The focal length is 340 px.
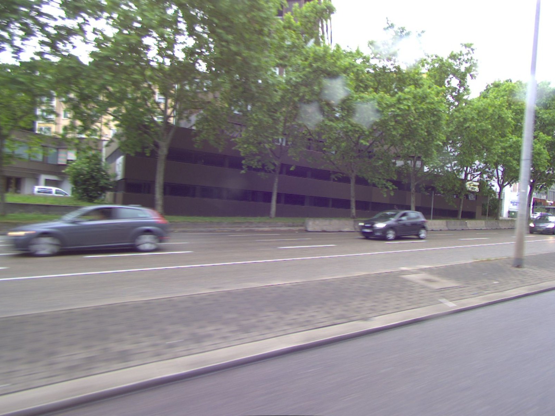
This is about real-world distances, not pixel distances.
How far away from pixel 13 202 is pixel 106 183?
666cm

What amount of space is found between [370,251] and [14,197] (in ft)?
75.8

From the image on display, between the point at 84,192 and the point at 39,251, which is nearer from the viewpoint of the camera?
the point at 39,251

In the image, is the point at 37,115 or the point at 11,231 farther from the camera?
the point at 37,115

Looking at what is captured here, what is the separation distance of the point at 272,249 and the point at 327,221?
1204 centimetres

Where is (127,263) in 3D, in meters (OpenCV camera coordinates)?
(-3.47, 1.25, 7.97)

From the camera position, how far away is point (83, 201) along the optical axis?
24.5m

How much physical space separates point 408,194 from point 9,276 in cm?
4057

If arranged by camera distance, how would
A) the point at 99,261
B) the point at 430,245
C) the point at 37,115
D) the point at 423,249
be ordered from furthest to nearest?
the point at 37,115 → the point at 430,245 → the point at 423,249 → the point at 99,261

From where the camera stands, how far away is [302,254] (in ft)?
33.3

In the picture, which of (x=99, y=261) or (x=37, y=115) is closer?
(x=99, y=261)

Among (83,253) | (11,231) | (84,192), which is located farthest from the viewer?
(84,192)

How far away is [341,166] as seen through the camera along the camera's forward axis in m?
35.3

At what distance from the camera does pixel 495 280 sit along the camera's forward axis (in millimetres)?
6807

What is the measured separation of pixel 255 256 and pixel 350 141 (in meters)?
22.6

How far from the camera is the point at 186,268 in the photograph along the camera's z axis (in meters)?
7.60

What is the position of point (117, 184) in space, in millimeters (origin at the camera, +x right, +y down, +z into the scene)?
(-12630, -1778, 27189)

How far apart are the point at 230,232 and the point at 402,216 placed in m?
8.91

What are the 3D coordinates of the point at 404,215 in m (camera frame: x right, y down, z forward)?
(6.90, 0.41, 18.35)

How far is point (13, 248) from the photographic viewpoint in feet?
34.4

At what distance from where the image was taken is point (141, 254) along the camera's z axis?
9.76m

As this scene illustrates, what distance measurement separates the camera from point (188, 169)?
27.1 meters

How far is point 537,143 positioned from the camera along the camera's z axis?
31.0m
